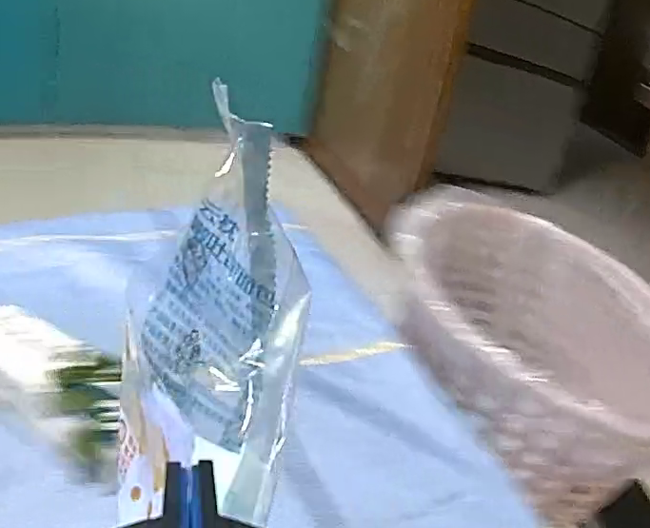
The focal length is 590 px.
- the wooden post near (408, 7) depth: 143.8cm
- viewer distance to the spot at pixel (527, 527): 27.8cm
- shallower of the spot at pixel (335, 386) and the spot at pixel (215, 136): the spot at pixel (335, 386)
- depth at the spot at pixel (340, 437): 30.6cm
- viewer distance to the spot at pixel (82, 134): 172.4cm
